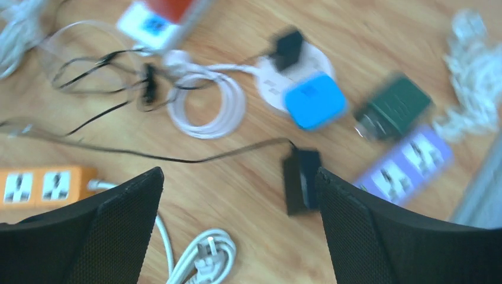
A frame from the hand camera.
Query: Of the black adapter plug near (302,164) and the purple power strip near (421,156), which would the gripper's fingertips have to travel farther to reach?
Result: purple power strip
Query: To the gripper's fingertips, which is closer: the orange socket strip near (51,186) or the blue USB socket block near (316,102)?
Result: blue USB socket block
